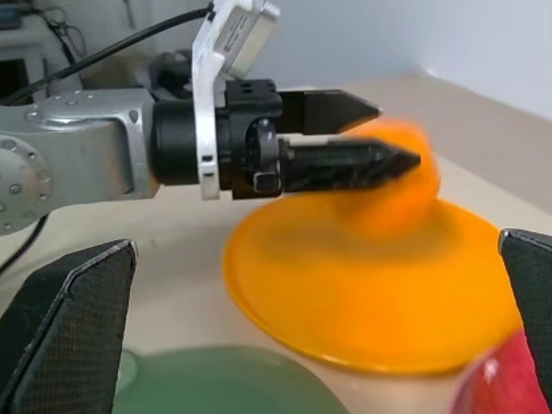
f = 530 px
Which object, pixel (x=445, y=352) or pixel (x=32, y=397), has more distance to the camera? Answer: Pixel (x=445, y=352) is deeper.
Which is closer: pixel (x=153, y=231), pixel (x=13, y=207)? Answer: Pixel (x=13, y=207), by the look of it.
Between pixel (x=516, y=264) and pixel (x=186, y=346), which is nearer the lens? Answer: The nearer one is pixel (x=516, y=264).
Using depth, how far is pixel (x=13, y=207) from pixel (x=153, y=231)? Answer: It comes to 0.168 m.
How far does the camera sit from pixel (x=459, y=84)? Answer: 0.749 m.
Compute the norm of the vector from pixel (x=459, y=84) to pixel (x=516, y=264). Answer: approx 0.711 m
